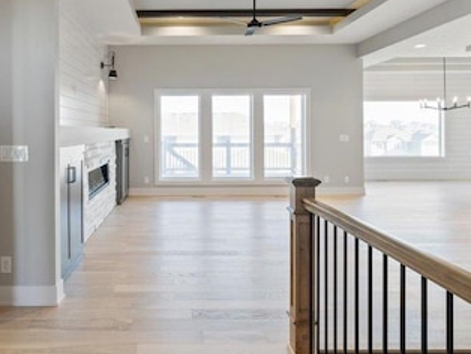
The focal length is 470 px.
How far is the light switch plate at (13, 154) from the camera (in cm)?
329.9
